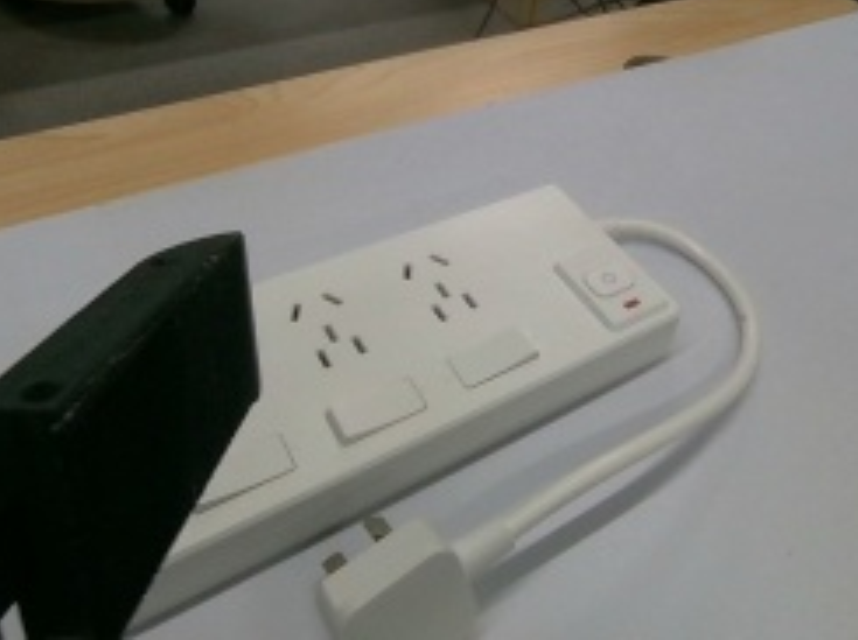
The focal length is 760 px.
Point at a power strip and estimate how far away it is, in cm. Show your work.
Pixel: (453, 333)
Opposite edges: (307, 271), (417, 485)
Apparent size = √((417 - 307)² + (485 - 271)²) = 241 px
Physical size ≈ 8.7 cm
Depth = focal length · physical size / apparent size = 760 · 8.7 / 241 = 27.4 cm
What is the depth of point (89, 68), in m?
1.556
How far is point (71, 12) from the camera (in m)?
1.723
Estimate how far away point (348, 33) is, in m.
1.770
